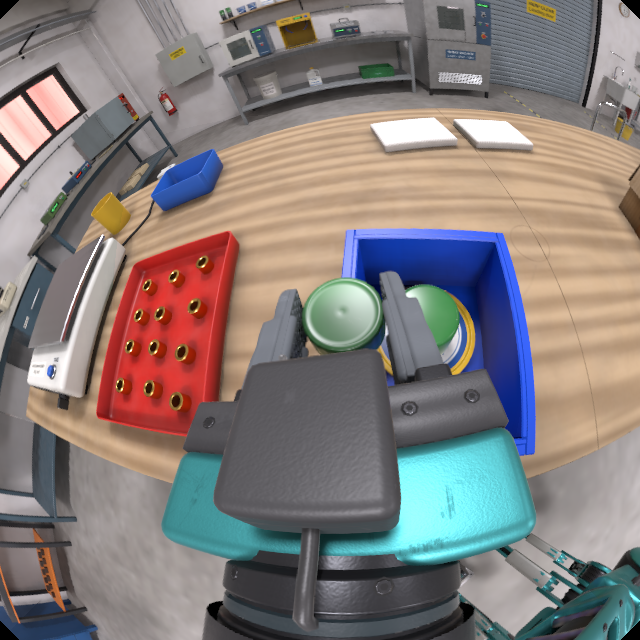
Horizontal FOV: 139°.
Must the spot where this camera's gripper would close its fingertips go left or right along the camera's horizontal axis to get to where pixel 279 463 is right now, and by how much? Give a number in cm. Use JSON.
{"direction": "left", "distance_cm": 2.0}

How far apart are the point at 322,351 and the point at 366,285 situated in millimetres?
45

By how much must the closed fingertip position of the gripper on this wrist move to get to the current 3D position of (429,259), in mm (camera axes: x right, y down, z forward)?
(99, -50, 93)

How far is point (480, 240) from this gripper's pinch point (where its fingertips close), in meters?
0.160

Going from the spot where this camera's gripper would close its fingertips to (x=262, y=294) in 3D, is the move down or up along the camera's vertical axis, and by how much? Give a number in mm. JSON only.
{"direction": "up", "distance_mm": 23}

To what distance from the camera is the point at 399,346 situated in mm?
97

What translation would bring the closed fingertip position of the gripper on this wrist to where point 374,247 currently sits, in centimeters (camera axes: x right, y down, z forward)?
(4.0, -5.9, 9.2)

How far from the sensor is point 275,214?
420 mm

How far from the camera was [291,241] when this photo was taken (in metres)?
0.382

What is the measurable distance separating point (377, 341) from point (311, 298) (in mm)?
45

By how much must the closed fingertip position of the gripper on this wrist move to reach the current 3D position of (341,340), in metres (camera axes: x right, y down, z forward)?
(-0.002, 0.023, -0.020)

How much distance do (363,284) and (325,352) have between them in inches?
1.73

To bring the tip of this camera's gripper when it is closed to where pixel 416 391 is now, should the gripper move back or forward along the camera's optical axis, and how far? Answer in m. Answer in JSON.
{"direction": "back", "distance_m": 0.089}

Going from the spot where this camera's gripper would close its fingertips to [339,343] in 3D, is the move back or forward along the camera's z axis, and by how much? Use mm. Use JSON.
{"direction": "back", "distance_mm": 21}

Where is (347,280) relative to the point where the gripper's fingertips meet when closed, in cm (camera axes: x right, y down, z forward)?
(0.3, -1.1, -0.6)

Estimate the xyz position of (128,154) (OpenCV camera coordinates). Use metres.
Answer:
(-2.866, -2.477, 2.673)

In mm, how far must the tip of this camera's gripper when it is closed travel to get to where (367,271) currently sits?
143

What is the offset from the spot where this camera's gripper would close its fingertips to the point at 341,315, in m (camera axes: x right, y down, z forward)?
(-0.001, 0.009, -0.014)

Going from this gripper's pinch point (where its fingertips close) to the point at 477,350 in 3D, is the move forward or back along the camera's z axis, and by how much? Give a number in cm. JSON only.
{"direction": "forward", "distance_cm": 9.2}

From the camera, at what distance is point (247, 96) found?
2.774 metres
